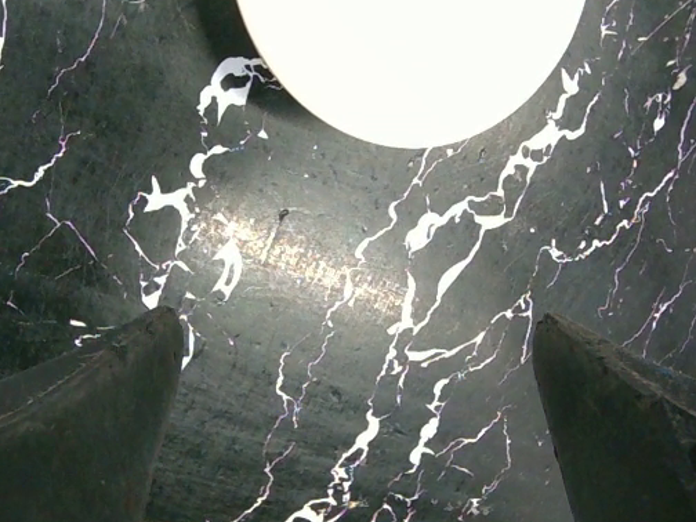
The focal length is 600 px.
### In terms of distance to the camera, which is greater: the spot at <546, 354> or the spot at <463, 182>?
The spot at <463, 182>

### Looking at this photo, what's the depth of the spot at <234, 282>? A rough figure will do.
~26 cm

### 50 cm — is the spot at <144, 69> closer than that to the camera? (Y/N)
Y

### Find the depth of the spot at <631, 118>. A rough figure will do.
~28 cm

